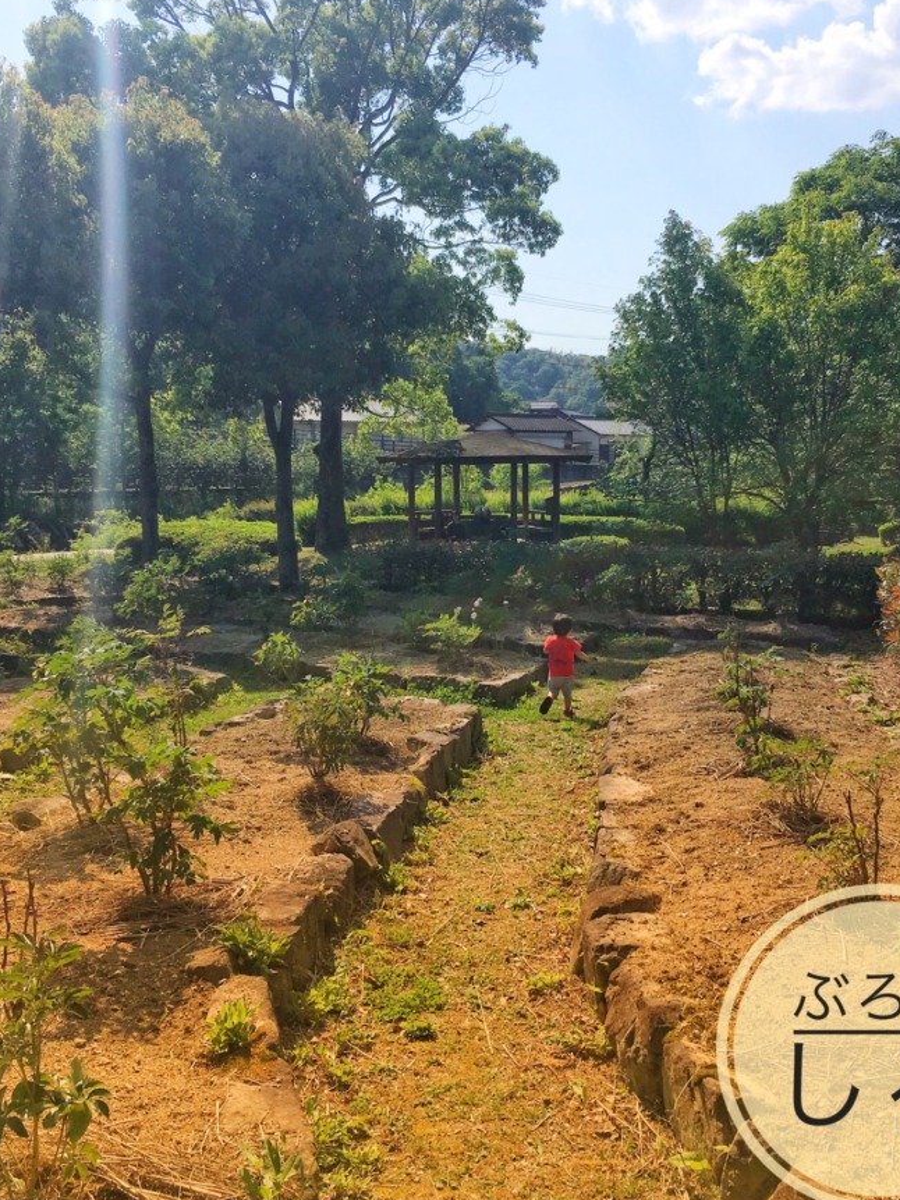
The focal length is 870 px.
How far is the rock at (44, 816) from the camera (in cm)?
474.6
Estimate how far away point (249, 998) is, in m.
3.05
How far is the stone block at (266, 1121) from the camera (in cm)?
248.4
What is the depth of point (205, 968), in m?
3.24
